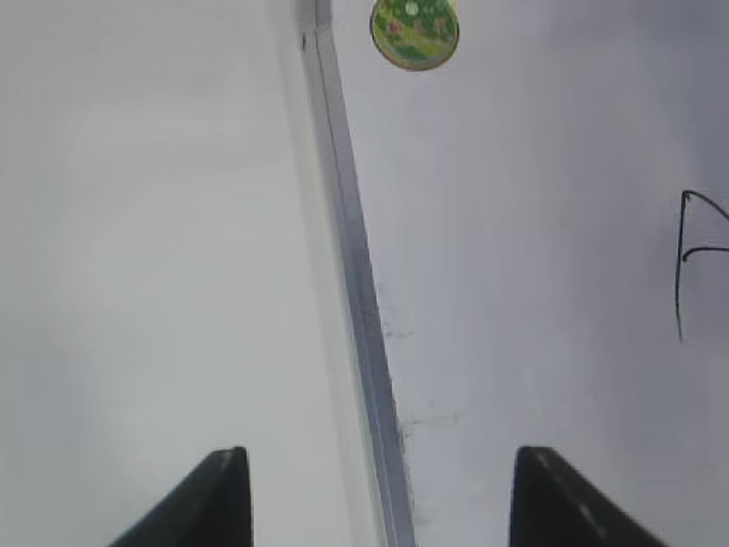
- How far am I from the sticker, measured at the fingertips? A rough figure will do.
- The gap is 0.39 metres.
